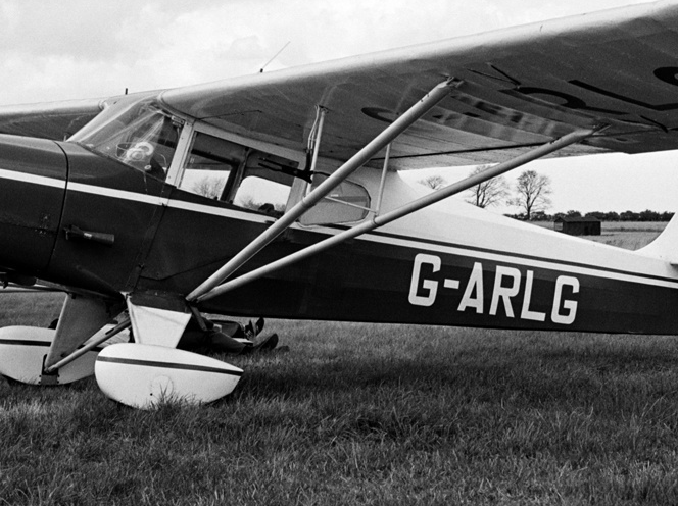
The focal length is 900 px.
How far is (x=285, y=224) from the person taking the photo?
5743 millimetres

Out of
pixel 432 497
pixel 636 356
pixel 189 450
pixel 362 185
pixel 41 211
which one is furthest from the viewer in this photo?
pixel 636 356

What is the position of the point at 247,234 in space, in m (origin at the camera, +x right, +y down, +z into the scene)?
(-0.63, -0.13, 6.29)

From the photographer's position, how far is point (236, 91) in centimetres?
578

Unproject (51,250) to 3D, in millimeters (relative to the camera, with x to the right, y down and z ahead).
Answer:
(-1741, -17, 5602)

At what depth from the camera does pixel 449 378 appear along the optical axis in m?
6.35

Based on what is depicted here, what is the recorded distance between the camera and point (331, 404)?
17.0ft

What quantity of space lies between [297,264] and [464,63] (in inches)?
84.1

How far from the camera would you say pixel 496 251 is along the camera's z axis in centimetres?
705

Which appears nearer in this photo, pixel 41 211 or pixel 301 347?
pixel 41 211

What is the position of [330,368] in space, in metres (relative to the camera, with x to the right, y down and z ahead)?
(-0.06, 0.90, 7.07)

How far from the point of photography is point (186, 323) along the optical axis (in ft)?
19.3

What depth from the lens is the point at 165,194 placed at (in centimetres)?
602

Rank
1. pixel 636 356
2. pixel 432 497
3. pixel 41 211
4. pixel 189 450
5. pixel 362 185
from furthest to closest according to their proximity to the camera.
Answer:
pixel 636 356 → pixel 362 185 → pixel 41 211 → pixel 189 450 → pixel 432 497

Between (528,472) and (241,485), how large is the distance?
122cm

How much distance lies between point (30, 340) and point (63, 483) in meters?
2.87

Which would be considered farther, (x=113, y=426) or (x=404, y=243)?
(x=404, y=243)

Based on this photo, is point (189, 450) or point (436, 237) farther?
point (436, 237)

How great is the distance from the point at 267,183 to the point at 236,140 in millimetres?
376

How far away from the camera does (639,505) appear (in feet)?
11.0

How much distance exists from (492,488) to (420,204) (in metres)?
2.51

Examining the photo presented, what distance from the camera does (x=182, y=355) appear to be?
5227 millimetres

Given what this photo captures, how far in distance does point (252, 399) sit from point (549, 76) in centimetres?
254
